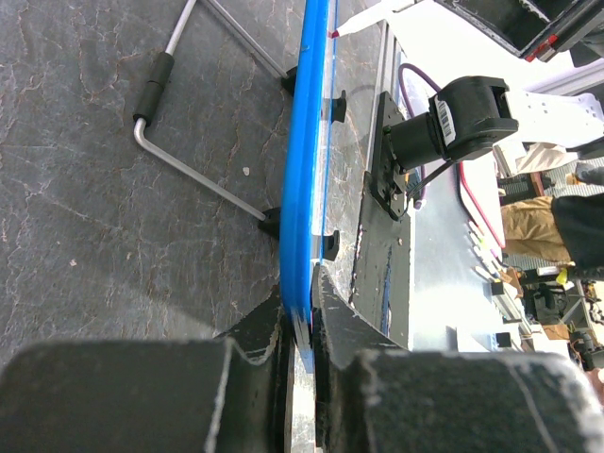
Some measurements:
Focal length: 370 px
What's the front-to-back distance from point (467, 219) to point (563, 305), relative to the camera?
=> ~362 centimeters.
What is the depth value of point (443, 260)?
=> ~59 centimeters.
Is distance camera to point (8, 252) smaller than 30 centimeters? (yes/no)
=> Yes.
